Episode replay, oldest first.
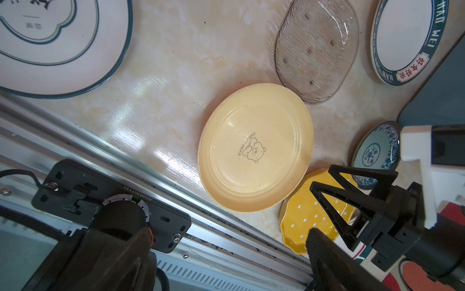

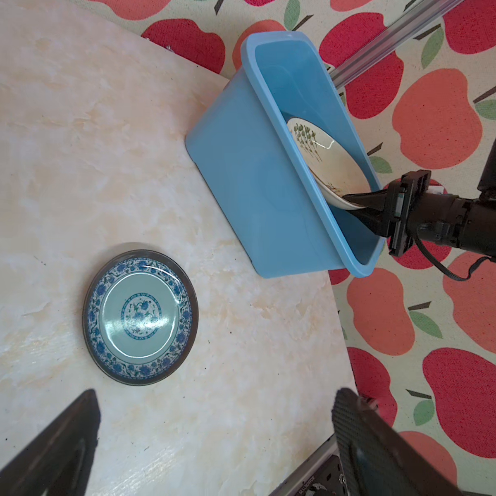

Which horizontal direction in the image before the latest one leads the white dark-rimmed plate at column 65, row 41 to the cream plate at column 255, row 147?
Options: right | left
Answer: right
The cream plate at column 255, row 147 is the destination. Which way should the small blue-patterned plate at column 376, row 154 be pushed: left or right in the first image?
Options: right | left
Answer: left
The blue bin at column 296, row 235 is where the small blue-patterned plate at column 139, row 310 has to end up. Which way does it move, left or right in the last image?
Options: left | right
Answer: right
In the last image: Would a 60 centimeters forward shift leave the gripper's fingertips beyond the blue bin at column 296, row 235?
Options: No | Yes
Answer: Yes
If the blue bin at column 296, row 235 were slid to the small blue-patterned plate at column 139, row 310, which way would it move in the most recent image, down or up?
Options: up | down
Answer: down
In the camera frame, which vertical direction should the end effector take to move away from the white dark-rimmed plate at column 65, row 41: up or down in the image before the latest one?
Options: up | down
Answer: down
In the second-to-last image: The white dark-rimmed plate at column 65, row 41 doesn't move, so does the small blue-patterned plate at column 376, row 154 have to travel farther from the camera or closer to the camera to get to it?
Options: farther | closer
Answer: closer
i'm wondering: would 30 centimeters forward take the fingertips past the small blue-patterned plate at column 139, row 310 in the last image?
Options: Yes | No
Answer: Yes
